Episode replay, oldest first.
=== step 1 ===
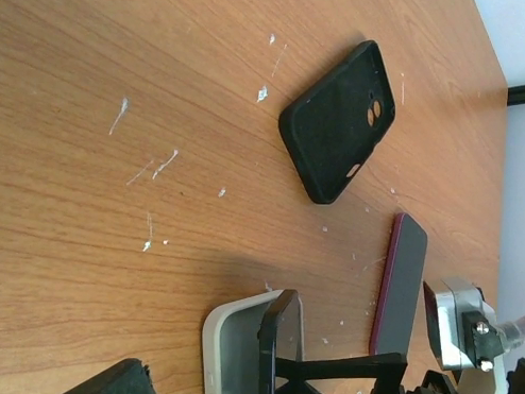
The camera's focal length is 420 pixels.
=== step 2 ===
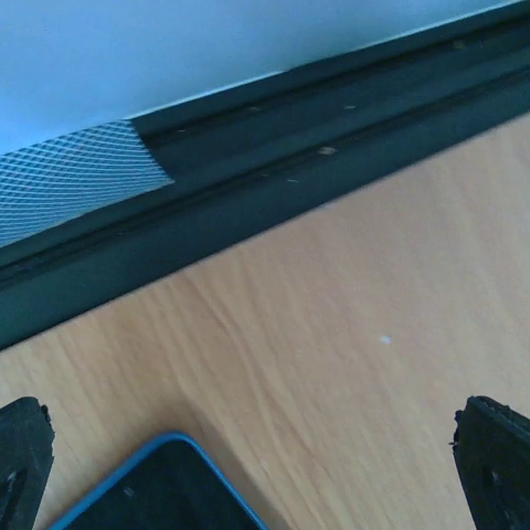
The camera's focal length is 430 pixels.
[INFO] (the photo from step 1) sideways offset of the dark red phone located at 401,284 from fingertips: right by 0.07 meters
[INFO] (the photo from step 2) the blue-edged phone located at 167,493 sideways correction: left by 0.03 meters
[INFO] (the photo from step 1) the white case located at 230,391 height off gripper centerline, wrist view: down by 0.10 meters
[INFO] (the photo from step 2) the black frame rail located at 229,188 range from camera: 0.19 meters
